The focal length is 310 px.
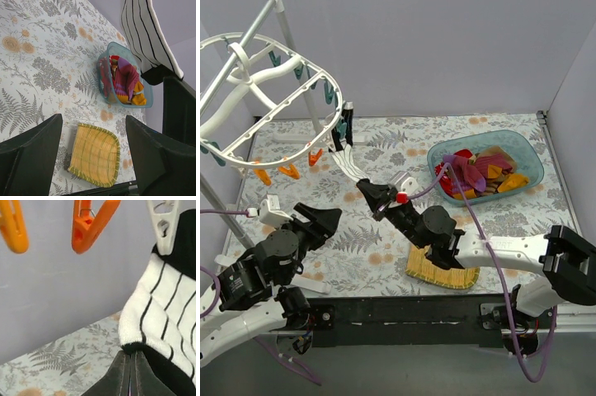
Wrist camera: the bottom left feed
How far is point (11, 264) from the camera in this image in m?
0.628

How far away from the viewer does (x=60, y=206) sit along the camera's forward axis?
2.122 feet

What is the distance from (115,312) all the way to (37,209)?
1.094 feet

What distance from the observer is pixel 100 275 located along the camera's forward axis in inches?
30.03

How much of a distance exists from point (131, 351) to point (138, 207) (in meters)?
0.680

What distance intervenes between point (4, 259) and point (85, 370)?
0.263m

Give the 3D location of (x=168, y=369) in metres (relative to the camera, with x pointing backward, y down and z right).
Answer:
(-0.137, 0.033, 0.032)

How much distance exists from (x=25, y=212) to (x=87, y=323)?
306 millimetres

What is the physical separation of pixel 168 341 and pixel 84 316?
629 millimetres

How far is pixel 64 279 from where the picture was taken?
707 mm

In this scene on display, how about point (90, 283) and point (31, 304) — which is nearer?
point (31, 304)

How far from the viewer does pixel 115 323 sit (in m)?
0.741

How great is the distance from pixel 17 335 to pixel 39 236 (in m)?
0.214

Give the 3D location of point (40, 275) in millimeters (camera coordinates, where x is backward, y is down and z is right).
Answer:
(-670, -45, -118)

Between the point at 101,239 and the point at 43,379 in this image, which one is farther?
the point at 101,239

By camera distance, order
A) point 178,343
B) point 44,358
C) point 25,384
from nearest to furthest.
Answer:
point 178,343 < point 25,384 < point 44,358

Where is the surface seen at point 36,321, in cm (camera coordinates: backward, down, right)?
(-69.7, 5.3, -13.3)

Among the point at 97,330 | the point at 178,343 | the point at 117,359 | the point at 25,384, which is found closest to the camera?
the point at 117,359

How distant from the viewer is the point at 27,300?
672 millimetres

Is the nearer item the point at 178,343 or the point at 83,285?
the point at 178,343

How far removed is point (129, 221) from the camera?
76.2 centimetres

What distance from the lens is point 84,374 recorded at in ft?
1.946

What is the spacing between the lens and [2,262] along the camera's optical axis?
2.023 feet
